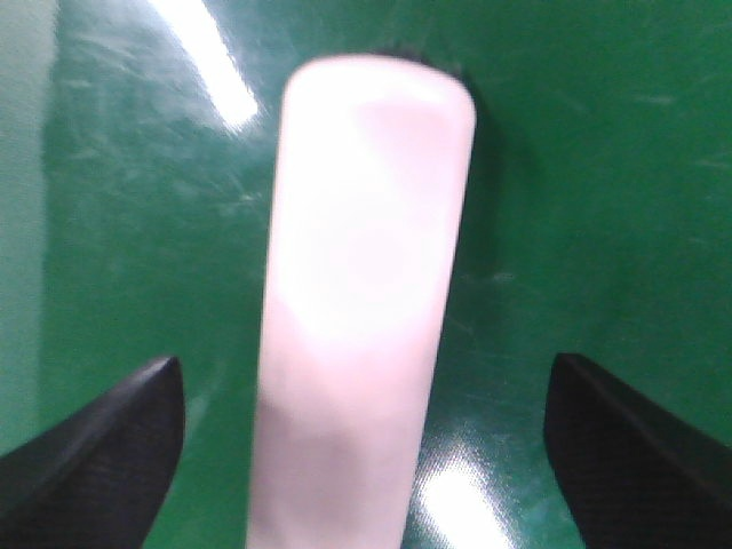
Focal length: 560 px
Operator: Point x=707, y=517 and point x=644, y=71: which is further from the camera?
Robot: point x=644, y=71
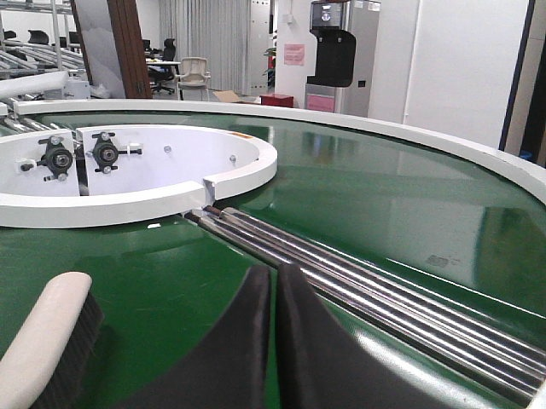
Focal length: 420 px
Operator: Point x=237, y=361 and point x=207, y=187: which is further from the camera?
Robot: point x=207, y=187
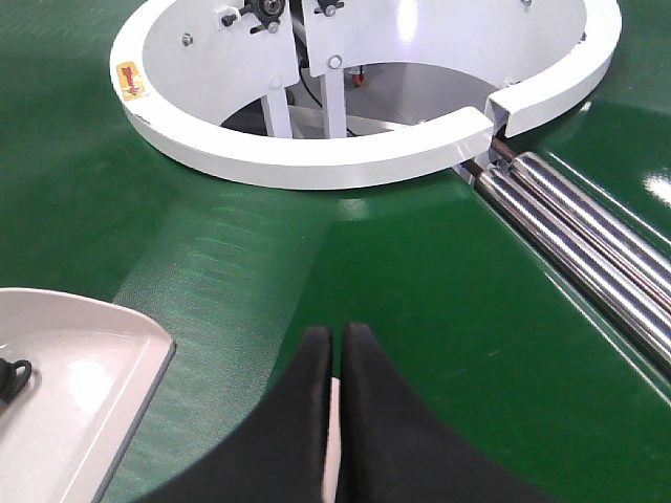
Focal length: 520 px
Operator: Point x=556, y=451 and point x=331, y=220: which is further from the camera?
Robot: point x=331, y=220
